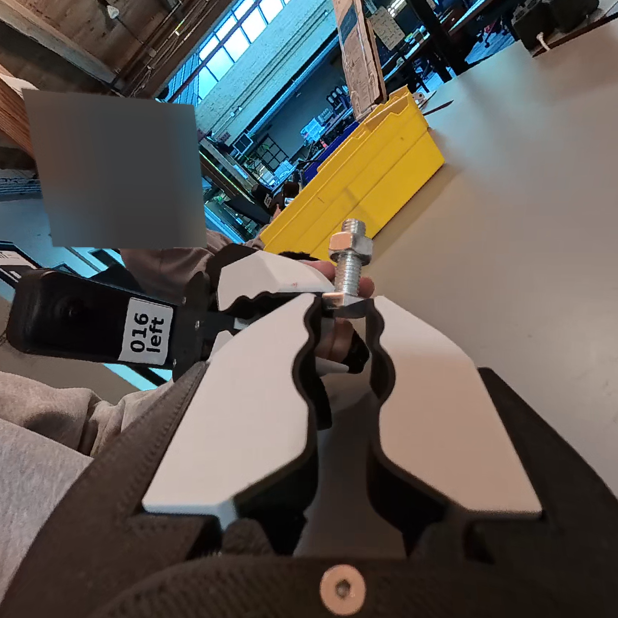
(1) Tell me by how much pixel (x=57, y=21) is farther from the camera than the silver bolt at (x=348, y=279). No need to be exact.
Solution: about 166 inches
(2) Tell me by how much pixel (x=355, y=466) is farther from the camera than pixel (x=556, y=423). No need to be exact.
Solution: about 3 inches
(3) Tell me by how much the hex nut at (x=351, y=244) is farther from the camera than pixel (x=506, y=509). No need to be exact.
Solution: about 3 inches
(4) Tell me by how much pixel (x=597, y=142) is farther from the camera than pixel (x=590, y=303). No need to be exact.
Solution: about 4 inches
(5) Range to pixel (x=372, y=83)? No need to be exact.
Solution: about 47 inches
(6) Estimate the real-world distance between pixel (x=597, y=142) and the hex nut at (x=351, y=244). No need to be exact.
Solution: about 11 inches
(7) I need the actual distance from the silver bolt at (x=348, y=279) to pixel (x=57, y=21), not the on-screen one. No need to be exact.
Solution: about 225 inches
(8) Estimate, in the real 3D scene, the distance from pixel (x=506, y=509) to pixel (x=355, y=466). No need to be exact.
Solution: about 8 inches
